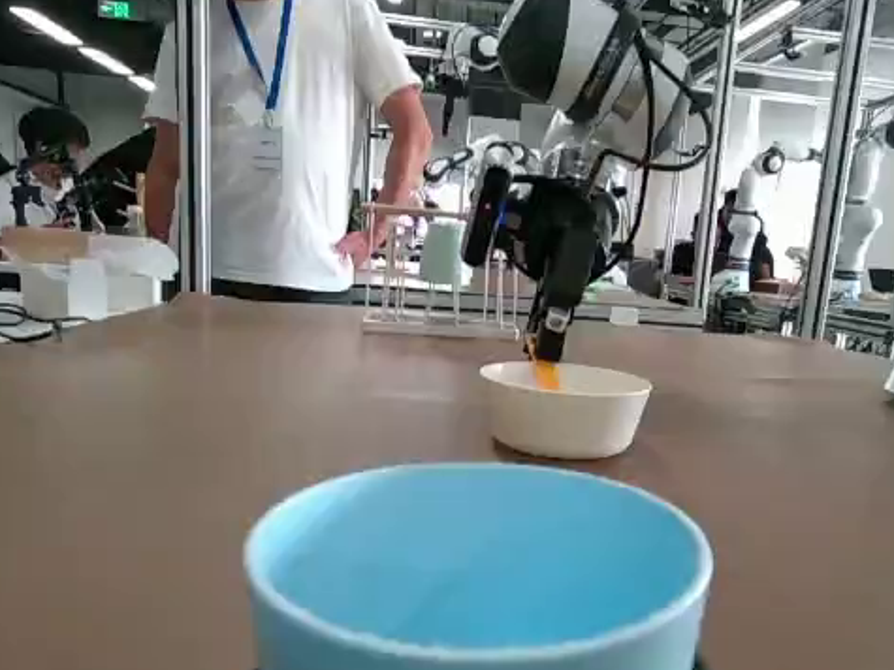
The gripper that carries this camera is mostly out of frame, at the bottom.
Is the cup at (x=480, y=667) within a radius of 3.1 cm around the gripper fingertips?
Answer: Nope.
